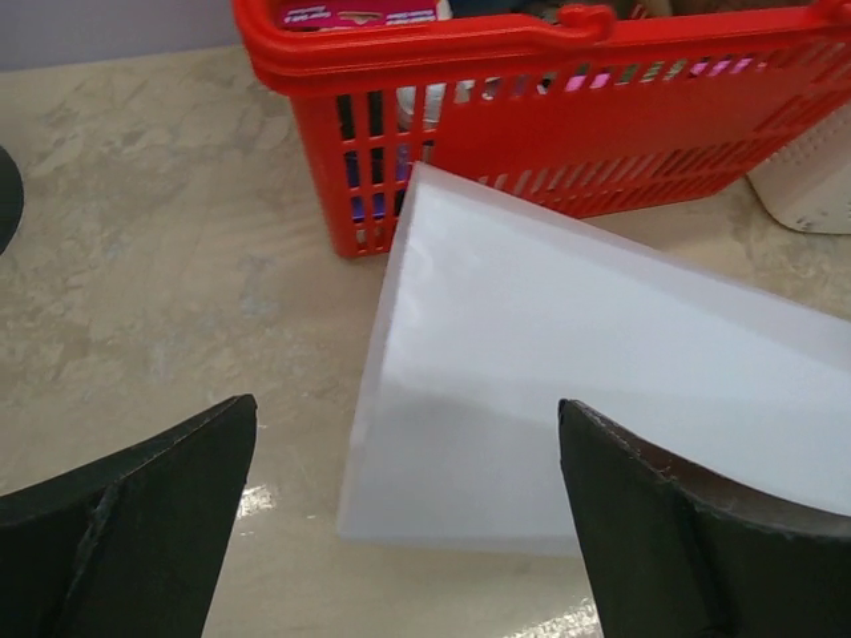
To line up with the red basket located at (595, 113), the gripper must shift right.
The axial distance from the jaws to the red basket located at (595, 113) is two hundred eighteen millimetres.
